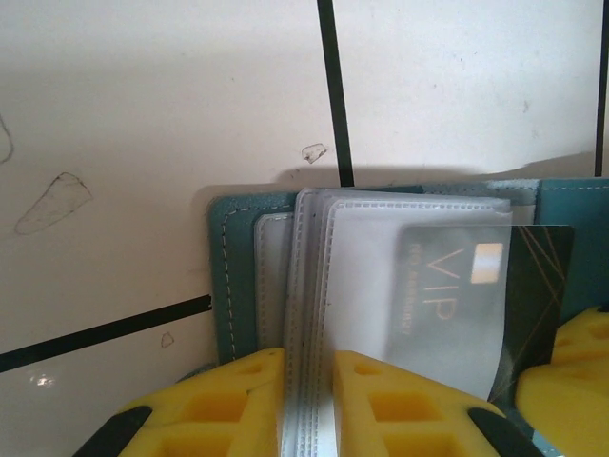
> The surface at (106, 328) is how far from the surface at (87, 224)?
(a) 36 mm
(b) 54 mm
(c) 82 mm
(d) 24 mm
d
> For this image, is the surface at (87, 224) less than 100 mm away from the camera?
(a) Yes
(b) No
a
> The surface at (114, 381) to the surface at (42, 375), how far?
(a) 27 mm
(b) 14 mm
b
> For this image, is the surface at (149, 351) less than 130 mm away from the camera?
(a) No
(b) Yes
b
> Range to the surface at (106, 328)?
(a) 82 mm
(b) 166 mm
(c) 20 mm
(d) 41 mm
a
